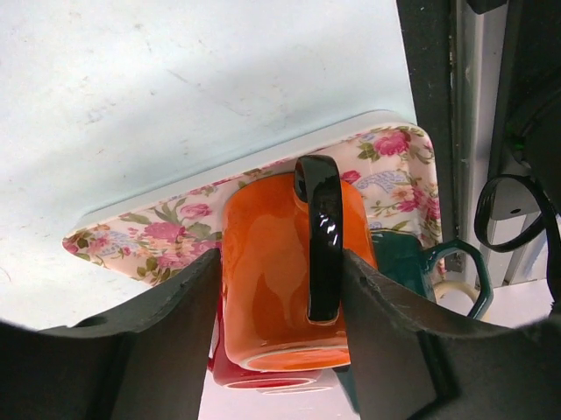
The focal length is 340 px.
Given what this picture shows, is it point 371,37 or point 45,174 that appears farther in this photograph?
point 45,174

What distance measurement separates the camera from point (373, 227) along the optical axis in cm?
23.9

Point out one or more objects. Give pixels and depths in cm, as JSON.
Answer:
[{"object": "floral tray", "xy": [175, 232], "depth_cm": 22.8}]

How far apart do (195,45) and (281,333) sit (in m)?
0.11

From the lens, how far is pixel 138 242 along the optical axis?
0.776 feet

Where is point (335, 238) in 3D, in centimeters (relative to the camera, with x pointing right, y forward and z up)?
(2.0, 12.9, -1.0)

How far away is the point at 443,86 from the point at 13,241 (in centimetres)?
27.5

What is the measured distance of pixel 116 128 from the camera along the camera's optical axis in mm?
150

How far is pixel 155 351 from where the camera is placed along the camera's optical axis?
2.92 inches

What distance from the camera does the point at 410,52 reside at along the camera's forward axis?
0.459ft

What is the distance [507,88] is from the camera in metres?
0.14

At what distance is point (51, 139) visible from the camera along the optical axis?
0.15m

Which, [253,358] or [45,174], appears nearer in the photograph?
[253,358]

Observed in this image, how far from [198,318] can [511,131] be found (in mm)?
156

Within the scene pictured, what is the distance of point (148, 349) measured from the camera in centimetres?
7.0

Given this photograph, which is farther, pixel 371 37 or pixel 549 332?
pixel 371 37

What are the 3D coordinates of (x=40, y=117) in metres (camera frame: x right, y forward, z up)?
(-0.102, 0.142, 0.040)

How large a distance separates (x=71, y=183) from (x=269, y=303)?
125 millimetres
